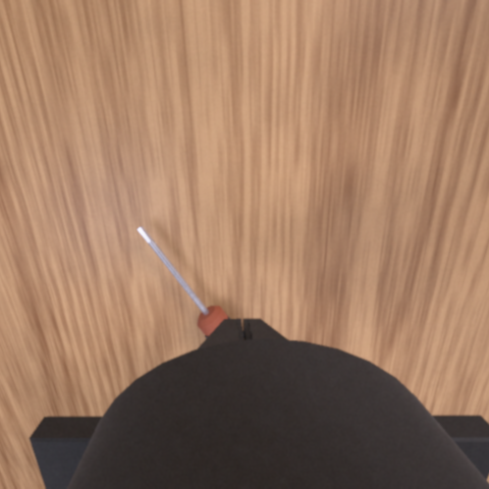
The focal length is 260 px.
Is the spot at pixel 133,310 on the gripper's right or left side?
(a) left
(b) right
a
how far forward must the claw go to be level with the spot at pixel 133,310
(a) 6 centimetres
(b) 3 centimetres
a
